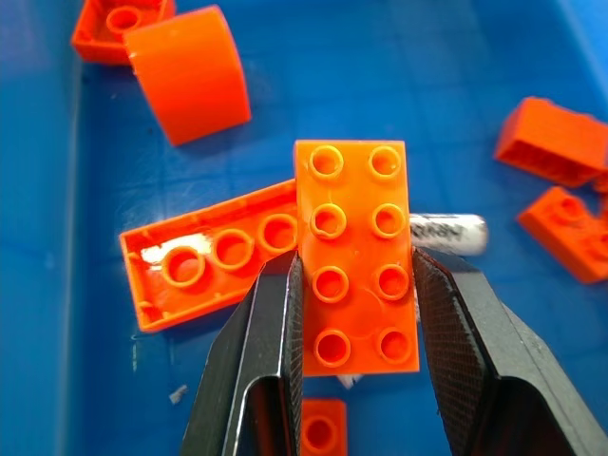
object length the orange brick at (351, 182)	6 cm
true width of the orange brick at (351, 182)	3 cm
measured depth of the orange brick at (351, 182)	10 cm
